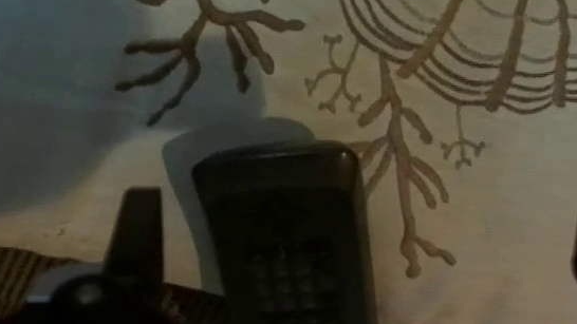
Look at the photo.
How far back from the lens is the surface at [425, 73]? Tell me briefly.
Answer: 280 millimeters or so.
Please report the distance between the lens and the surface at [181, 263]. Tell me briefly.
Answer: Estimated at 273 millimeters.
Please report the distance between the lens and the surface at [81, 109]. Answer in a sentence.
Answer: The camera is 249 millimeters from the surface at [81, 109].
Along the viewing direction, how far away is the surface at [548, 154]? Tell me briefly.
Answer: About 292 millimeters from the camera.
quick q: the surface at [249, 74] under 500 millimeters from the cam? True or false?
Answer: True
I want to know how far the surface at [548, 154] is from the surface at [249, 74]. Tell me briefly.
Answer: Estimated: 115 millimeters.
